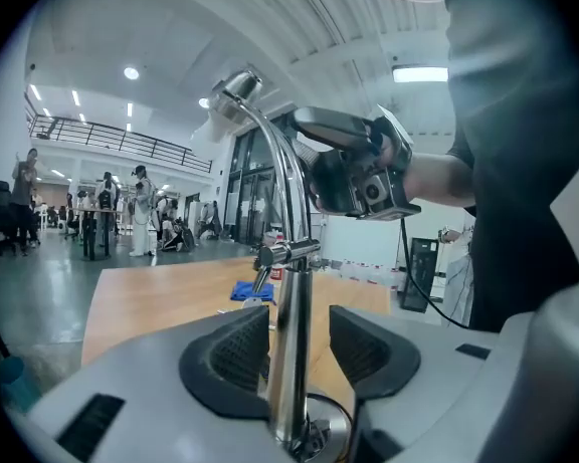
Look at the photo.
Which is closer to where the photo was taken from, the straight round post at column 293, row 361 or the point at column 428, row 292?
straight round post at column 293, row 361
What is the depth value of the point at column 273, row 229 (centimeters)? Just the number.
402.9
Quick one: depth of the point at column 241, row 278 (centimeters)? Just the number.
70.7
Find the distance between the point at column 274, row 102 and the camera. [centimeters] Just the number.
350.2
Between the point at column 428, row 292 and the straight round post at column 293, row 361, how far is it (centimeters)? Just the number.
282.3
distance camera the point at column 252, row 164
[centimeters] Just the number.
445.6
